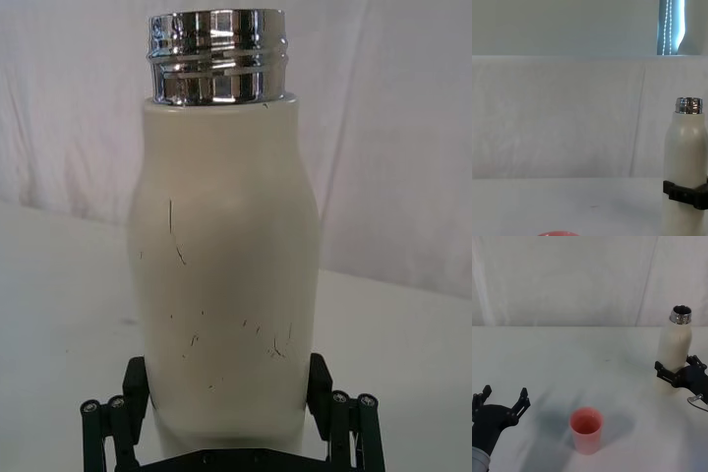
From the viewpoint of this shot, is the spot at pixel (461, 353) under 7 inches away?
no
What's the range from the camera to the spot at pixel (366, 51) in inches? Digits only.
15.2
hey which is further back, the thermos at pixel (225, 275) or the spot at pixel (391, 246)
spot at pixel (391, 246)
